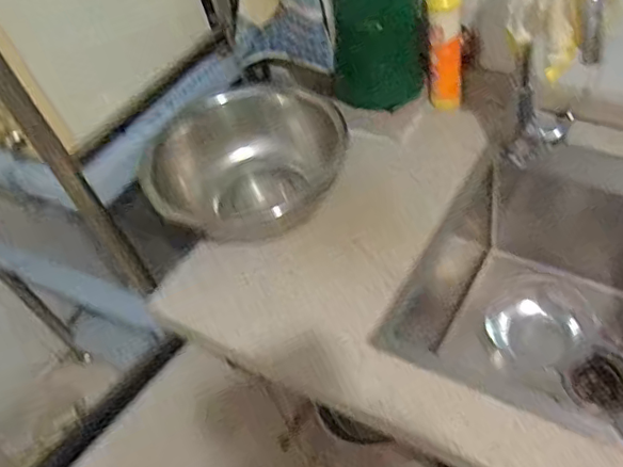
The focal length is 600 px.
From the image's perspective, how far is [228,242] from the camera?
912mm

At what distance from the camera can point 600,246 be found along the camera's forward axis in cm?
93.8

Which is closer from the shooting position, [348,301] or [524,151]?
[348,301]

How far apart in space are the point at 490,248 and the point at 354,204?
29.0cm

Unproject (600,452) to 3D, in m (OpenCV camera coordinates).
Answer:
(0.315, 0.238, 0.612)

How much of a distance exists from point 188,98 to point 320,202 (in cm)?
29.4

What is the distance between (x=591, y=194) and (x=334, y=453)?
2.961ft

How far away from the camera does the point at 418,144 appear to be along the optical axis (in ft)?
3.188

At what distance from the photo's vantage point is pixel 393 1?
857mm

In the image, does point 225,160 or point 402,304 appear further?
point 225,160

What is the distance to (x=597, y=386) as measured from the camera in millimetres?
932

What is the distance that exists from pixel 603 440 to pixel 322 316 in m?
0.370

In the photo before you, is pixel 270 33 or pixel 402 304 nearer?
pixel 402 304

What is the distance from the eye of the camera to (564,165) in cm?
88.3

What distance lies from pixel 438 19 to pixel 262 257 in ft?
1.511

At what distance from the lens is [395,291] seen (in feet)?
2.619

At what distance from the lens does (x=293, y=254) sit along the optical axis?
0.877m

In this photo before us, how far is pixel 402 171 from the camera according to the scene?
37.43 inches

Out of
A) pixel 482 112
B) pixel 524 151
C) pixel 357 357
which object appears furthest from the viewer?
pixel 482 112

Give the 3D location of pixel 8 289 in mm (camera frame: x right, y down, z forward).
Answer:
(-749, 140, 1646)

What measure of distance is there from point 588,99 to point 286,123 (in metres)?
0.489

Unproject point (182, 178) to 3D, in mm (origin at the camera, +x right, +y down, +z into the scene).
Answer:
(-180, -81, 913)

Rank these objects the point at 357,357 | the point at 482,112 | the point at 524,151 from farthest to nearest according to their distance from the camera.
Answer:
the point at 482,112
the point at 524,151
the point at 357,357
